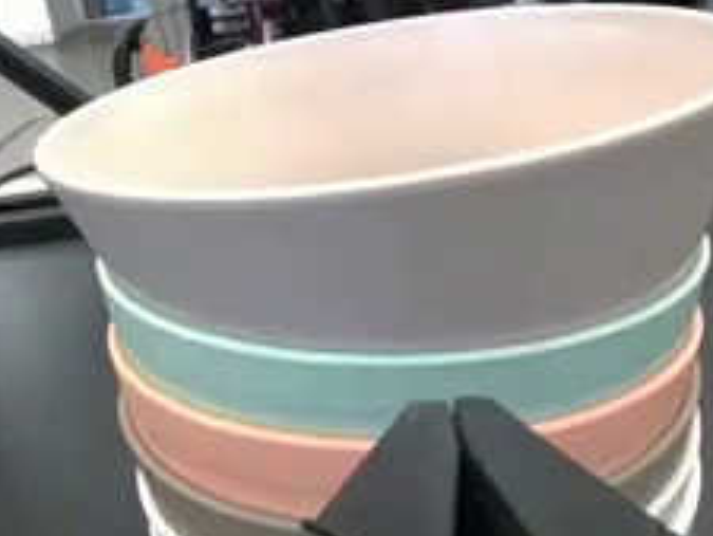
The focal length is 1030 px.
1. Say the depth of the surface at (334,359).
20.1 centimeters
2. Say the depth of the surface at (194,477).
22.7 centimeters
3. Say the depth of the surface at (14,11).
514.2 centimeters
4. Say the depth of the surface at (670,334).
22.5 centimeters
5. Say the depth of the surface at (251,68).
30.8 centimeters
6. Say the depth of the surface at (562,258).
19.4 centimeters
